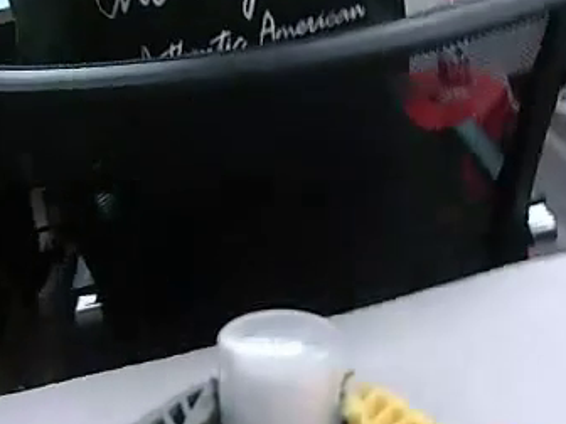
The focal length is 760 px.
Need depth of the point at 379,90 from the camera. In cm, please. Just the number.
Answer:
66.8
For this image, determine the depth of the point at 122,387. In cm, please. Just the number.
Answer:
51.3
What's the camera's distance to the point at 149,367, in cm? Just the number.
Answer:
52.7
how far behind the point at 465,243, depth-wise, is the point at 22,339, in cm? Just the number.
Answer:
96.2
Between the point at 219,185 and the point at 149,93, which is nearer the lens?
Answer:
point at 149,93
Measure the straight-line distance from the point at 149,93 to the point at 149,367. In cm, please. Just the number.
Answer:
20.7
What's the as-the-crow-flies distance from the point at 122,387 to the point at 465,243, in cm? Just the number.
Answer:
43.8
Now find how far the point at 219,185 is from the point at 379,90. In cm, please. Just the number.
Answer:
16.9
